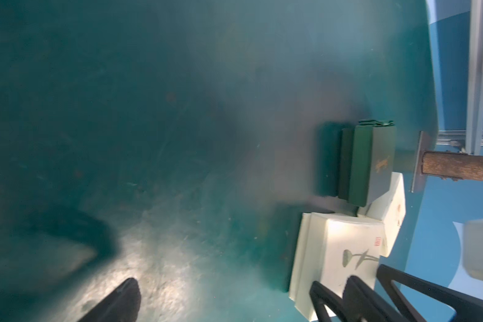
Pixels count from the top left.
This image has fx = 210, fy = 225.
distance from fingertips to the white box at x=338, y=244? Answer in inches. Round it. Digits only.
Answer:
5
